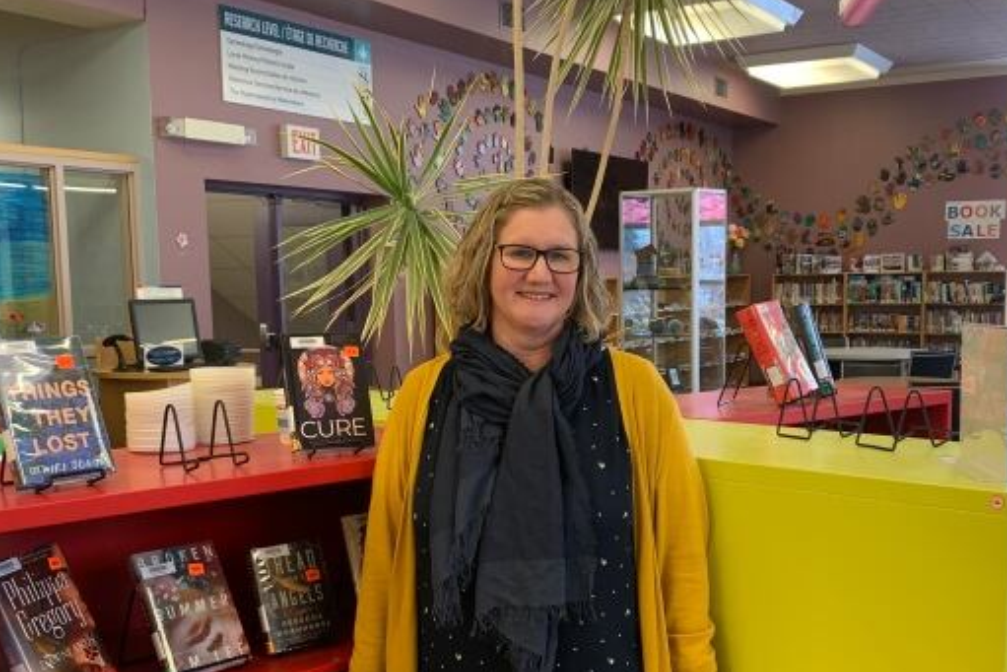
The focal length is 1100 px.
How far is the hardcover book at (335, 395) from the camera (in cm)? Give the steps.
Edge pixels: (329, 342), (329, 451)
Actual size ≈ 19.5 cm
Size in the image = 451 - 342 = 109 px
Depth = focal length × actual size / size in the image = 1100 × 19.5 / 109 = 196.8 cm
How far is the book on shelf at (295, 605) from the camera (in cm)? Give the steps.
Edge pixels: (284, 542), (302, 650)
Actual size ≈ 19.9 cm
Size in the image = √((302 - 284)² + (650 - 542)²) = 109 px
Depth = focal length × actual size / size in the image = 1100 × 19.9 / 109 = 200.8 cm
